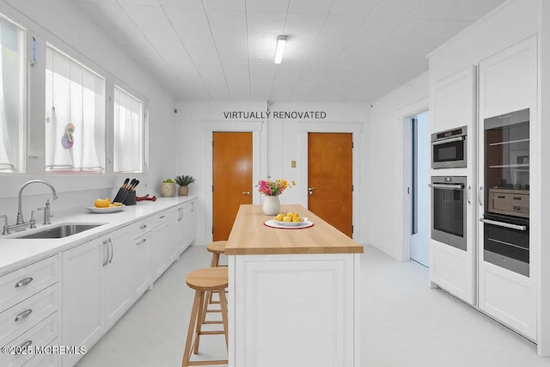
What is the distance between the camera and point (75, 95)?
2.74 m

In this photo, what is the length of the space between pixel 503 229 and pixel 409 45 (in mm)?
1999

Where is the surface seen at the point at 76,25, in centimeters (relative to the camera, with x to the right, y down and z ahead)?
(-165, -131, 268)

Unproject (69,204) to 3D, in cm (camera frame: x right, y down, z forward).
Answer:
(-178, 19, 280)

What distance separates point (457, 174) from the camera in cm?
309

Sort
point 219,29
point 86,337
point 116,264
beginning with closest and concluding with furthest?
point 86,337
point 116,264
point 219,29

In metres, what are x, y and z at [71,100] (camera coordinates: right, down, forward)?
(-1.69, -0.69, 2.69)

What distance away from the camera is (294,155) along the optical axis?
19.4ft

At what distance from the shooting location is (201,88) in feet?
16.2

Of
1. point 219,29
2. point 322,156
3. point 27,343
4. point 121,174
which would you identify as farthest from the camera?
point 322,156

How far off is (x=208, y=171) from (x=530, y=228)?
15.2 feet

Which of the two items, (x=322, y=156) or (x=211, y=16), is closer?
(x=211, y=16)

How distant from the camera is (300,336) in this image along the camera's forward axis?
1688 millimetres

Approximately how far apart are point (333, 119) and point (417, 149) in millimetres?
1626

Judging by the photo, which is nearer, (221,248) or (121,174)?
(221,248)

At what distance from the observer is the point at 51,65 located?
244 cm

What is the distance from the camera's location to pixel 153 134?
462 centimetres

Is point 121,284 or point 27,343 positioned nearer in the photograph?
point 27,343

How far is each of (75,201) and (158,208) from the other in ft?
2.68

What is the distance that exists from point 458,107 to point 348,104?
304 cm

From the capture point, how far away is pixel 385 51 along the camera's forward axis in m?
3.52

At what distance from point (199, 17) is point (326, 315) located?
2560 millimetres

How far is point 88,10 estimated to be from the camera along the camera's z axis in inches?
107
